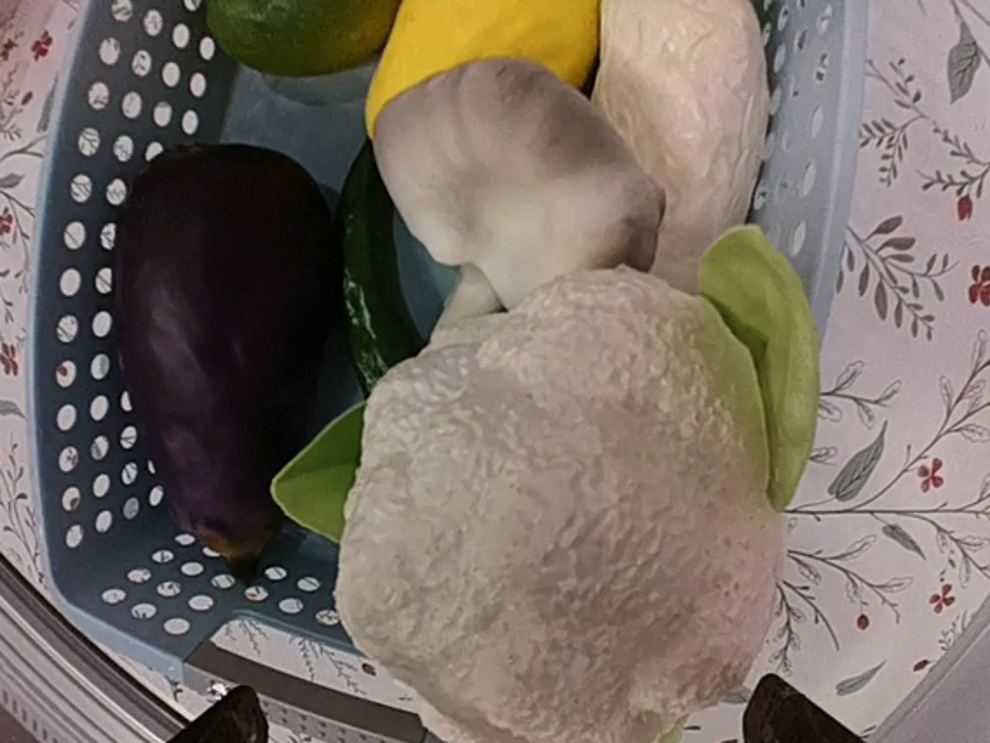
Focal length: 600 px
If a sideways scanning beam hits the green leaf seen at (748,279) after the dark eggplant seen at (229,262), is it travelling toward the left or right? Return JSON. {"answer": "right"}
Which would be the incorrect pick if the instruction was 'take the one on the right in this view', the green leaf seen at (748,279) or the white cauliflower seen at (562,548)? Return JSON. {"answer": "the white cauliflower"}
